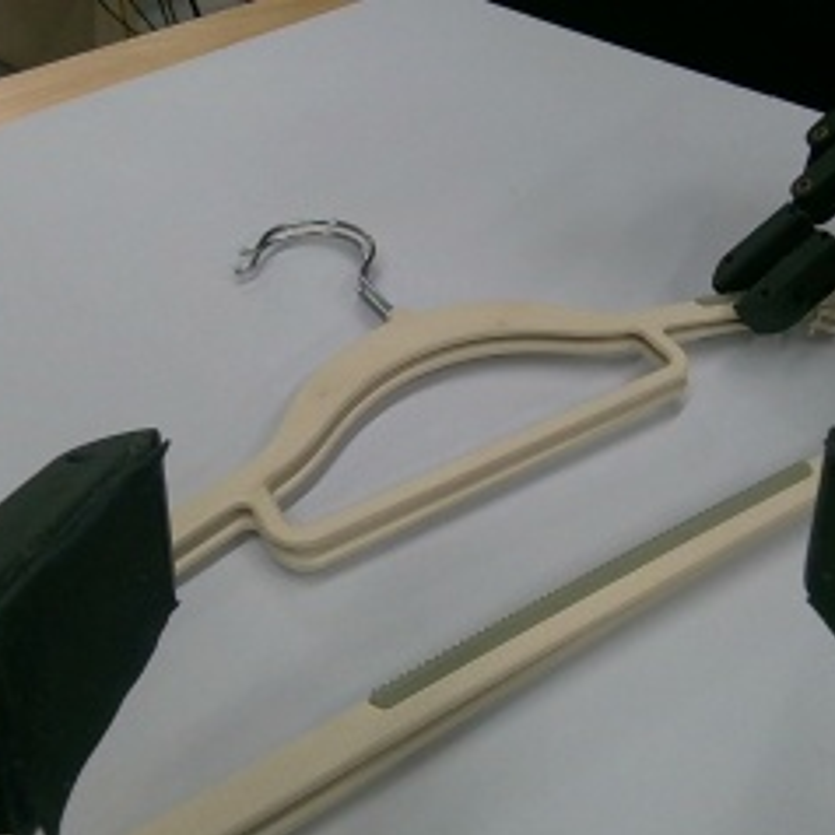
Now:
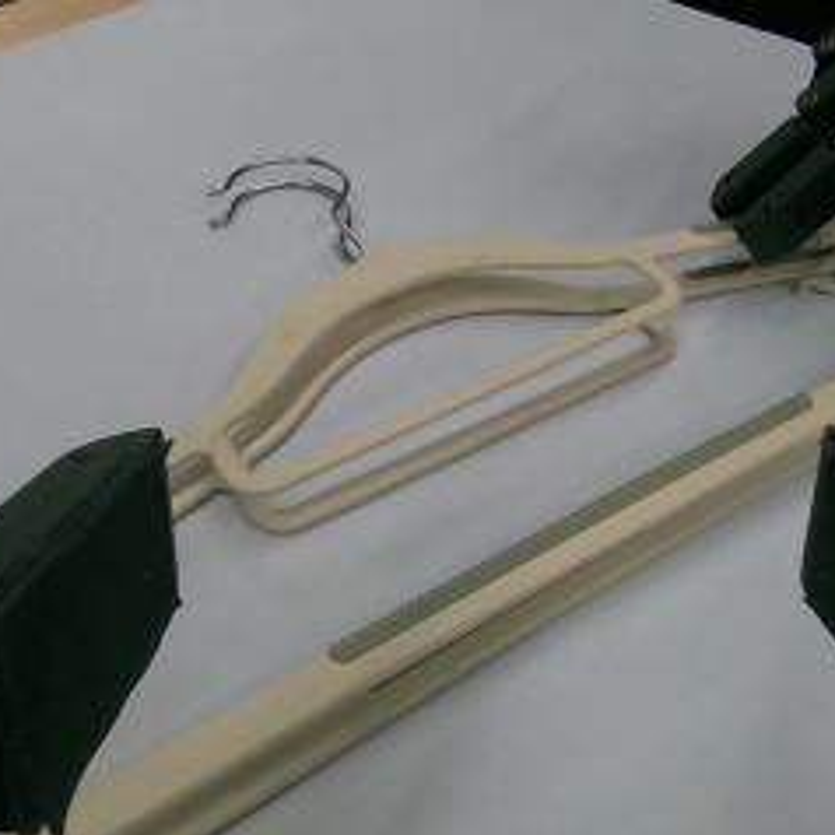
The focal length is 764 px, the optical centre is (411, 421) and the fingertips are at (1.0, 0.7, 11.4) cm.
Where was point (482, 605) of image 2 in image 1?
[514, 654]
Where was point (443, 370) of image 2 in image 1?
[467, 424]
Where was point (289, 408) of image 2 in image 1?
[320, 458]
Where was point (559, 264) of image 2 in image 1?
[574, 331]
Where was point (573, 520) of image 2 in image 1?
[598, 575]
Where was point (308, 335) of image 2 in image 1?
[341, 394]
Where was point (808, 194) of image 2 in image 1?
[803, 279]
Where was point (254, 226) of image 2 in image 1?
[280, 279]
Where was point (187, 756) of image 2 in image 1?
[233, 793]
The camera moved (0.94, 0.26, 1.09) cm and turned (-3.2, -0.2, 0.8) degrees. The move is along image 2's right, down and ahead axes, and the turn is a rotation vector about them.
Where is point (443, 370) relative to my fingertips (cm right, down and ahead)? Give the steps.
Same point in image 1: (467, 424)
Lens distortion: small
Corrected for the turn = (467, 424) rotated by (3.2, 0.2, -0.8) degrees = (469, 380)
Parallax in x = 469 - 443 = 26 px
Pixels from centre = 469 - 411 = 58 px
Depth = (focal length * move right - pixels from centre * move ahead) / parallax = (764 * 0.94 - 58 * 1.09) / 26 = (718.16 - 63.22) / 26 = 654.94 / 26 = 25.2 cm
Right of the camera = (x - centre x) * depth / focal length = (443 - 411) * 25.2 / 764 = 1.1 cm
Down from the camera = (y - centre y) * depth / focal length = (370 - 421) * 25.2 / 764 = -1.7 cm
From the fingertips = (right, down, depth) - fingertips = (1.1, -1.7, 25.2) - (1.0, 0.7, 11.4) = (0.1, -2.4, 13.8) cm
Between the fingers? no
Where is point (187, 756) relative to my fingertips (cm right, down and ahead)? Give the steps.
Same point in image 1: (233, 793)
Lens distortion: small
Corrected for the turn = (233, 793) rotated by (3.2, 0.2, -0.8) degrees = (245, 744)
Parallax in x = 245 - 187 = 58 px
Pixels from centre = 245 - 411 = -166 px
Depth = (focal length * move right - pixels from centre * move ahead) / parallax = (764 * 0.94 - (-166) * 1.09) / 58 = (718.16 - (-180.94)) / 58 = 899.1 / 58 = 15.5 cm
Right of the camera = (x - centre x) * depth / focal length = (187 - 411) * 15.5 / 764 = -4.5 cm
Down from the camera = (y - centre y) * depth / focal length = (756 - 421) * 15.5 / 764 = 6.8 cm
From the fingertips = (right, down, depth) - fingertips = (-4.5, 6.8, 15.5) - (1.0, 0.7, 11.4) = (-5.5, 6.1, 4.1) cm
Between the fingers? no
